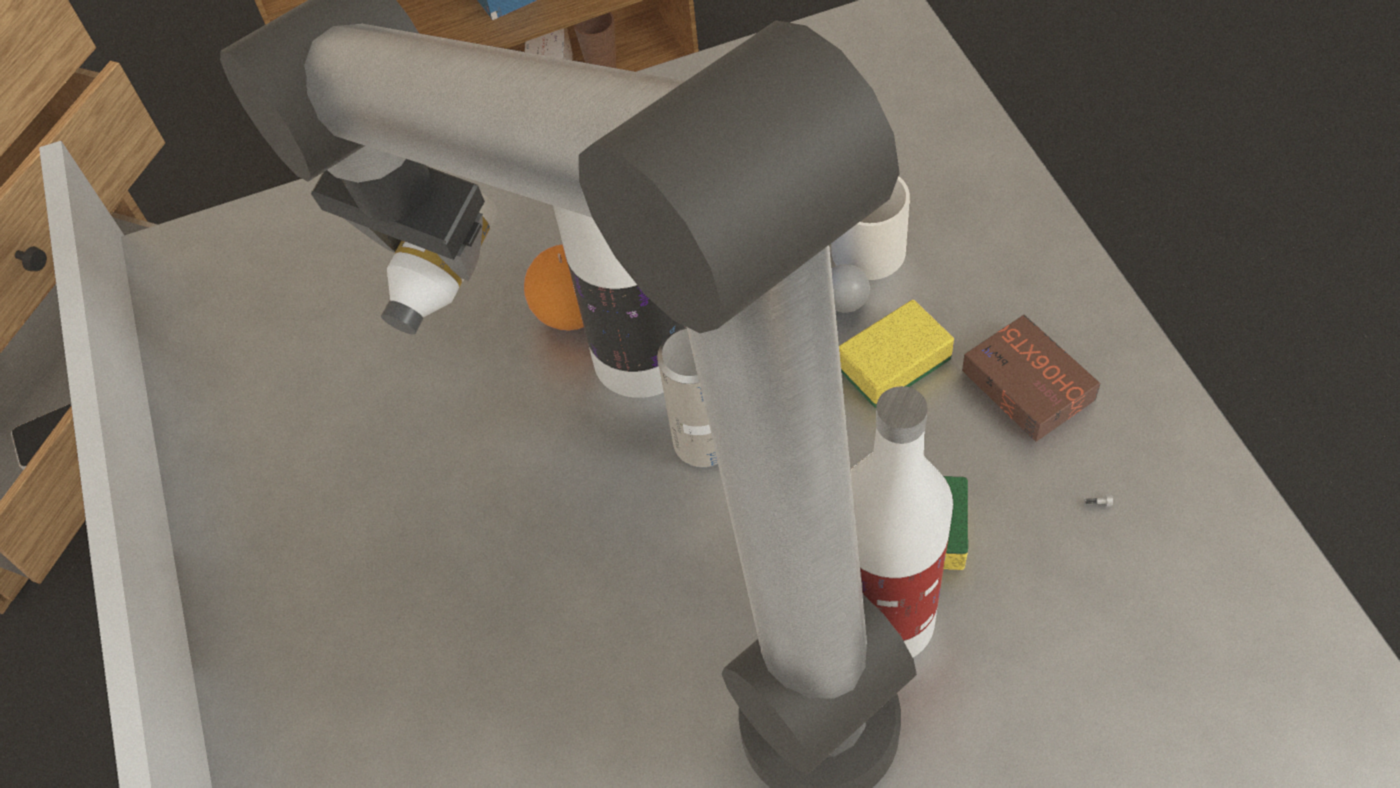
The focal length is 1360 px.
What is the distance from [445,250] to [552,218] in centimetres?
35.5

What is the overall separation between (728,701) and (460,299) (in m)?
0.467

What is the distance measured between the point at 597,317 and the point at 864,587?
0.322 metres

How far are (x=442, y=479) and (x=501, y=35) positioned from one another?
1128mm

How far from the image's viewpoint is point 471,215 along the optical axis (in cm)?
97.5

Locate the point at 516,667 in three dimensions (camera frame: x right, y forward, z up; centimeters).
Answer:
(-14.3, 105.6, -21.2)

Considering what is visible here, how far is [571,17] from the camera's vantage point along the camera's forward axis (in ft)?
6.895

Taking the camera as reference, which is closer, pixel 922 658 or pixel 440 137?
pixel 440 137

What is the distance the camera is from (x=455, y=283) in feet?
3.496

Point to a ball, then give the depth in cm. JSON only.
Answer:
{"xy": [849, 287], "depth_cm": 118.6}

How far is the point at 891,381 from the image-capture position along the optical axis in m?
1.140

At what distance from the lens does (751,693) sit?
891 mm

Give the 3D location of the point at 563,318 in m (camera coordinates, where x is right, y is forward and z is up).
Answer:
(-0.119, 1.190, 0.066)

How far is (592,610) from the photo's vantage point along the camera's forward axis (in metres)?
1.078

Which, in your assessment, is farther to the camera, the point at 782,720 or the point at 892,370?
the point at 892,370

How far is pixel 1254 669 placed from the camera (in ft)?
3.307

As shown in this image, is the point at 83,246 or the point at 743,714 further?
the point at 83,246

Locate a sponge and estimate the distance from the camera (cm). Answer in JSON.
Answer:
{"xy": [895, 351], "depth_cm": 115.3}

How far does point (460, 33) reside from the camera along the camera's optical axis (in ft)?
6.896
